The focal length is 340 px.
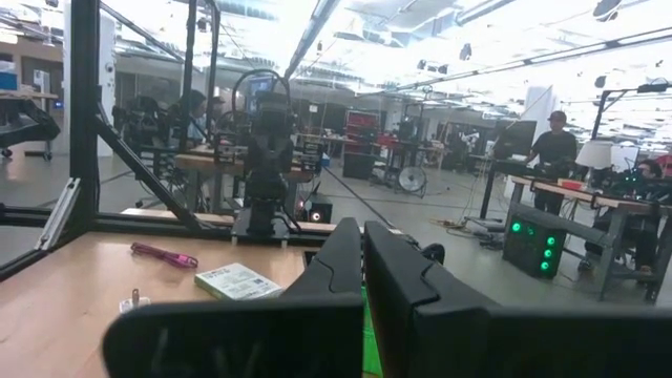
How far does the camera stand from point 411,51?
494.9 cm

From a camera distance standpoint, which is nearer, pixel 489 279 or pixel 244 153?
pixel 244 153

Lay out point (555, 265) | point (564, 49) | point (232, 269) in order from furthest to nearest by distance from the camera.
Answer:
point (564, 49) → point (555, 265) → point (232, 269)

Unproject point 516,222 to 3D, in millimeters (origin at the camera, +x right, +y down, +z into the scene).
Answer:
(1897, 359, 3547)

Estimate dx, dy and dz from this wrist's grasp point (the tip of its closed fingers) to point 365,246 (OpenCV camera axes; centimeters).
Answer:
(-0.2, -0.3, -1.6)

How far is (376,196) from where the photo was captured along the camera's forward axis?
4993 millimetres

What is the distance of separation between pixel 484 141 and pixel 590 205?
2250 millimetres

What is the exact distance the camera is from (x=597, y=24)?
405.2cm

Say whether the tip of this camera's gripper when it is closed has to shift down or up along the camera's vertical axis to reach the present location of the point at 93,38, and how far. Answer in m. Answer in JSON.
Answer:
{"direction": "up", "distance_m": 0.300}

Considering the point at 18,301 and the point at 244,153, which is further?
the point at 244,153

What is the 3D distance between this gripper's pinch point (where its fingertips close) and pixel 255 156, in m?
0.501

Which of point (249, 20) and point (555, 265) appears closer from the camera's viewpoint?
point (555, 265)

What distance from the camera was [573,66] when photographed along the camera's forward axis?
4.282 meters

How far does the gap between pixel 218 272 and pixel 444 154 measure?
16.589 ft

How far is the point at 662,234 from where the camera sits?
2.979m

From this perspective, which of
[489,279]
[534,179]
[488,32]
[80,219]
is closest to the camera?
[80,219]

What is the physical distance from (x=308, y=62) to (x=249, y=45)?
839mm

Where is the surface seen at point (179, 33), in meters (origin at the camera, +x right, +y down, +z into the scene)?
(-1.939, -1.925, 4.208)

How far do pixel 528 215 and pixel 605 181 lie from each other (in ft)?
2.328

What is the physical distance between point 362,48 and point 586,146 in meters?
3.100

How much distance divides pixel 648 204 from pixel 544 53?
2.529 meters

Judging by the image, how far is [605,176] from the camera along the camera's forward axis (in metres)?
3.124

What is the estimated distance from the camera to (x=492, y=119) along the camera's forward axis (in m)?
4.909

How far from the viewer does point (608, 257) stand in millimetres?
2850

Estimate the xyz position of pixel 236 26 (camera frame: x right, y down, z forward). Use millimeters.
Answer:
(-1307, -2145, 4516)

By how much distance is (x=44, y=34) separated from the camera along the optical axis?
4.367 metres

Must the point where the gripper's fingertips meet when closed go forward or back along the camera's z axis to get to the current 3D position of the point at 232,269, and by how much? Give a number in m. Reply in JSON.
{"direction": "forward", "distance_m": 0.466}
